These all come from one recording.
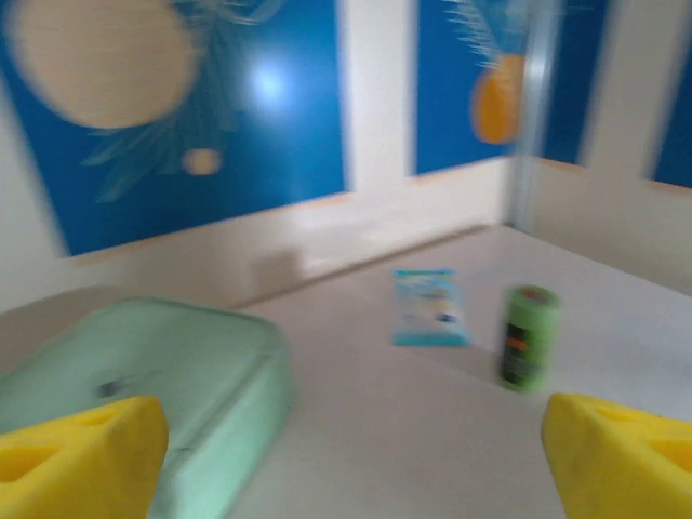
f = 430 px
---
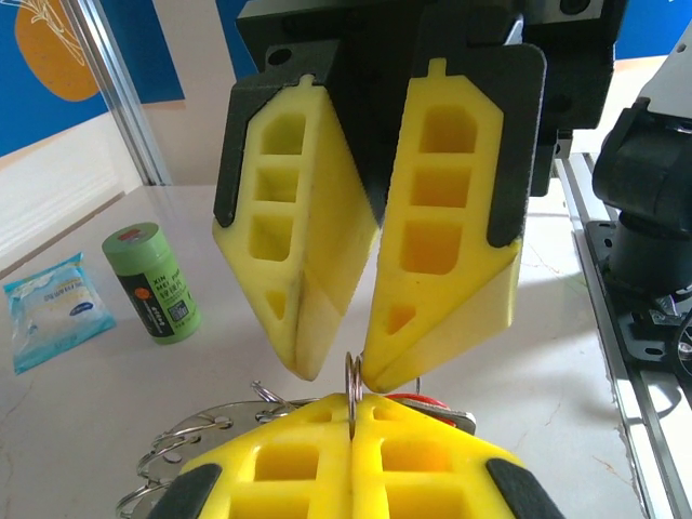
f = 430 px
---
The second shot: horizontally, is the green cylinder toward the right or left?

left

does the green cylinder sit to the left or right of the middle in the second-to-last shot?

right

